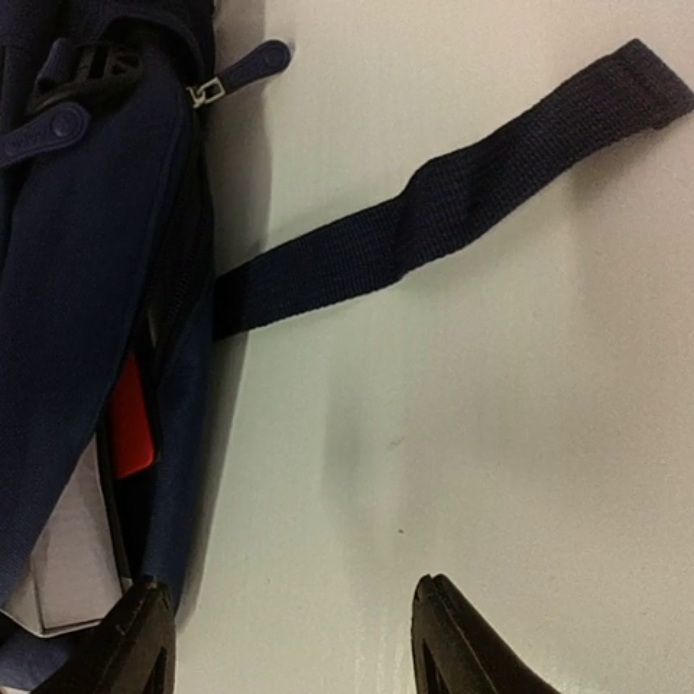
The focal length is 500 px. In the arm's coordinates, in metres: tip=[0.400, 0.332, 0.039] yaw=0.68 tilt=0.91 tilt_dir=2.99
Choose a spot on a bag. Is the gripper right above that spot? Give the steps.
Bag: at (23, 275)
Spot straight below the gripper: (414, 554)
Offset right in the picture ≈ -0.071 m
Offset up in the picture ≈ 0.075 m
Picture right, in the arm's axes = (cos(yaw), sin(yaw)) = (cos(0.68), sin(0.68)) = (0.778, 0.629)
Picture up, in the arm's axes = (-sin(yaw), cos(yaw)) = (-0.629, 0.778)
Move = offset right × picture right + offset up × picture up = -0.071 × (0.778, 0.629) + 0.075 × (-0.629, 0.778) = (-0.102, 0.014) m
Goal = tip + move = (0.400, 0.332) + (-0.102, 0.014) = (0.298, 0.346) m
Distance to move = √((-0.102)² + 0.014²) = 0.103 m
Lined up (within 0.02 m)? 0.103 ≥ 0.02, so no
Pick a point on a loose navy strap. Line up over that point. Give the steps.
Loose navy strap: at (457, 217)
Spot straight below the gripper: (414, 554)
Offset right in the picture ≈ 0.021 m
Offset up in the picture ≈ 0.087 m
Picture right, in the arm's axes = (cos(yaw), sin(yaw)) = (cos(0.68), sin(0.68)) = (0.778, 0.629)
Picture up, in the arm's axes = (-sin(yaw), cos(yaw)) = (-0.629, 0.778)
Move = offset right × picture right + offset up × picture up = 0.021 × (0.778, 0.629) + 0.087 × (-0.629, 0.778) = (-0.038, 0.081) m
Goal = tip + move = (0.400, 0.332) + (-0.038, 0.081) = (0.362, 0.413) m
Distance to move = √((-0.038)² + 0.081²) = 0.089 m
Already lined up (within 0.02 m)? 0.089 ≥ 0.02, so no
